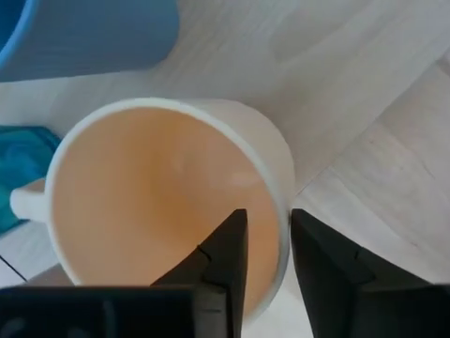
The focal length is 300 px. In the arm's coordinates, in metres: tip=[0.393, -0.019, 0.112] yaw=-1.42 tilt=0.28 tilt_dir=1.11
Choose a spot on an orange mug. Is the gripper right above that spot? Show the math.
Orange mug: at (165, 188)
Where the gripper would land: (288, 182)
Offset right in the image ≈ -0.065 m
Offset up in the image ≈ 0.000 m
Image right, in the arm's axes = (cos(yaw), sin(yaw)) = (cos(-1.42), sin(-1.42)) = (0.150, -0.989)
Image up, in the arm's axes = (-sin(yaw), cos(yaw)) = (0.989, 0.150)
Move = offset right × image right + offset up × image up = -0.065 × (0.150, -0.989) + 0.000 × (0.989, 0.150) = (-0.010, 0.064) m
Goal = tip + move = (0.393, -0.019) + (-0.010, 0.064) = (0.383, 0.045) m
Distance to move = √((-0.010)² + 0.064²) = 0.065 m
Lined up (within 0.02 m)? 0.065 ≥ 0.02, so no
